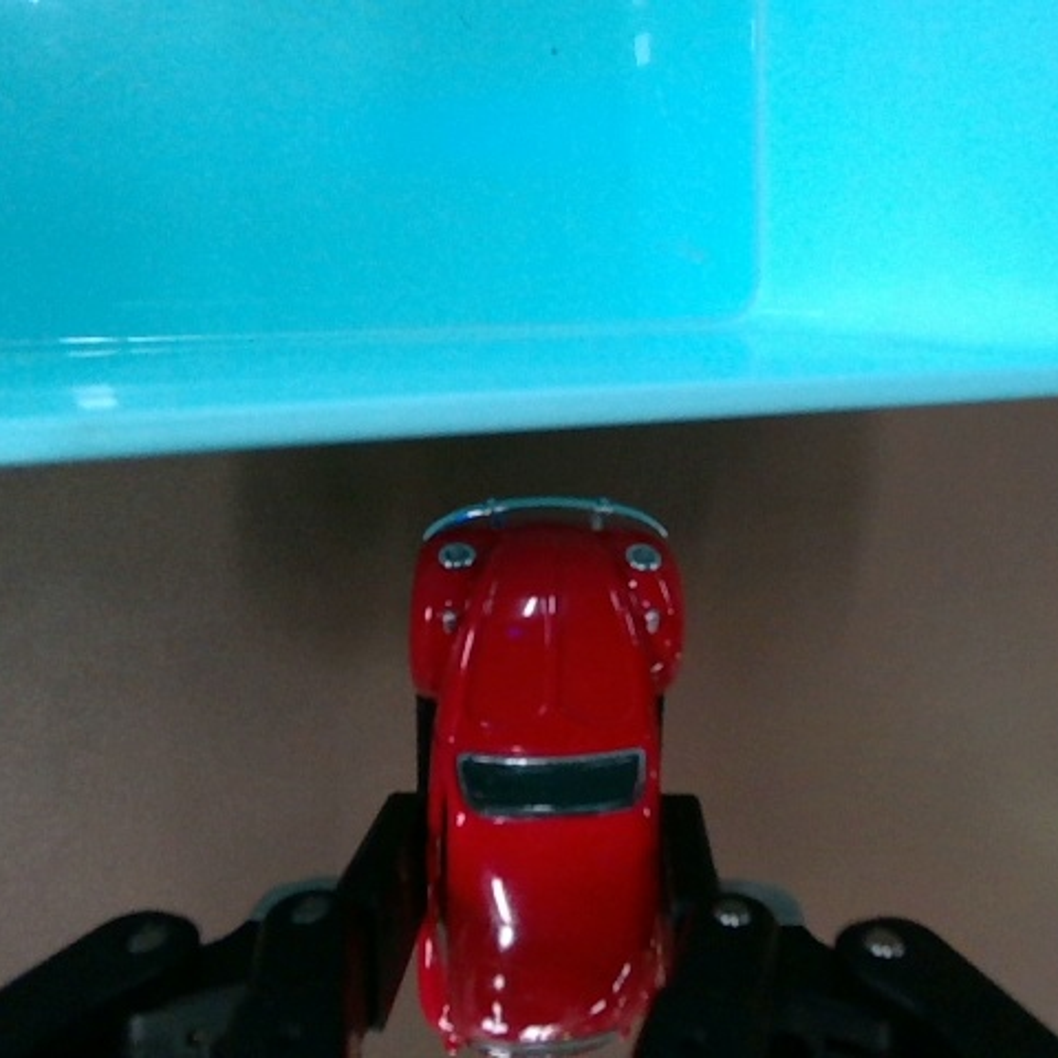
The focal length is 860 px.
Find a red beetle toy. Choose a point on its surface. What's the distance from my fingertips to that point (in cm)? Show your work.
Where the fingertips would meet: at (546, 843), depth ≈ 16.4 cm
Red beetle toy: at (543, 772), depth ≈ 13.0 cm
Forward = object depth - fingertip depth = 13.0 - 16.4 = -3.4 cm
Right of the fingertips ≈ 0.2 cm
Down from the fingertips ≈ -2.3 cm
Total distance = sqrt(forward^2 + right^2 + down^2) = sqrt((-3.4)^2 + 0.2^2 + (-2.3)^2) = 4.1 cm
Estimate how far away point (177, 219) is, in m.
0.153
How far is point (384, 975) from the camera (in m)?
0.128
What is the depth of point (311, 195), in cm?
16.0
